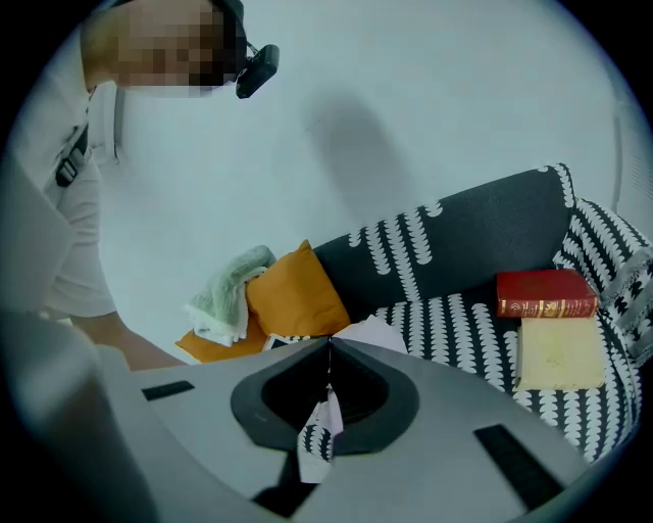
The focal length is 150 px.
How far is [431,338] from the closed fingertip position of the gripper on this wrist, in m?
0.46

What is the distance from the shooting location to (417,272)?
0.46 metres

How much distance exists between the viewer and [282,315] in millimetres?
629

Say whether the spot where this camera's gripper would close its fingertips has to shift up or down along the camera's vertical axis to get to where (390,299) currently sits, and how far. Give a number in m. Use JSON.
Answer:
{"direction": "down", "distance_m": 0.096}

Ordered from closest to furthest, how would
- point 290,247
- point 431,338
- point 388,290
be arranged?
point 431,338 < point 388,290 < point 290,247

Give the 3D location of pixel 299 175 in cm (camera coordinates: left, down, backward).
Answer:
(9.8, -29.8, -49.0)

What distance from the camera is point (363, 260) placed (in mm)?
532

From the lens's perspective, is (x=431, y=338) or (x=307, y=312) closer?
(x=431, y=338)

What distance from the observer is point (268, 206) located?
60.6 cm

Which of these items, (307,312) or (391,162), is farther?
(307,312)

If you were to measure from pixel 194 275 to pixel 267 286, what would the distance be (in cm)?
109.6

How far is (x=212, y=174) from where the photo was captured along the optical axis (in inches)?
22.85

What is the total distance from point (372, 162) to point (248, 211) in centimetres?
56.6

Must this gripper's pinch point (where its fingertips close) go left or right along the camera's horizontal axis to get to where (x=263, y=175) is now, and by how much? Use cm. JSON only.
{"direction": "left", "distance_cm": 24.0}

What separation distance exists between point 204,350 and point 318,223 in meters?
0.78

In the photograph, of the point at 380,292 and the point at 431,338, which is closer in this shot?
the point at 431,338

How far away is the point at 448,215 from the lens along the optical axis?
35.9 cm

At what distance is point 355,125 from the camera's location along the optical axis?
349 mm

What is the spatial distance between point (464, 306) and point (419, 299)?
158 mm

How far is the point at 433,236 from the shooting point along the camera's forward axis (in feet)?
1.30

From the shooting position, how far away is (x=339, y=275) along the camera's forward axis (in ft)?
1.97

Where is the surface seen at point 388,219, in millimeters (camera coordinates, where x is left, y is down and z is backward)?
(-198, -138, -478)

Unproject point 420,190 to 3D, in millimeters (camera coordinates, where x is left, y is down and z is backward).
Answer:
(-279, -211, -398)

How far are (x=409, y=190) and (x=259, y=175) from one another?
1.774 ft

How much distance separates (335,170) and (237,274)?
579mm

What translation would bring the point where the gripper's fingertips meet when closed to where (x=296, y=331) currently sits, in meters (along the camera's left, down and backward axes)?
(0.133, 0.263, -0.543)

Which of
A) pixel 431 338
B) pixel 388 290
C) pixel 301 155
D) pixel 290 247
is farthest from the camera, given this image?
pixel 290 247
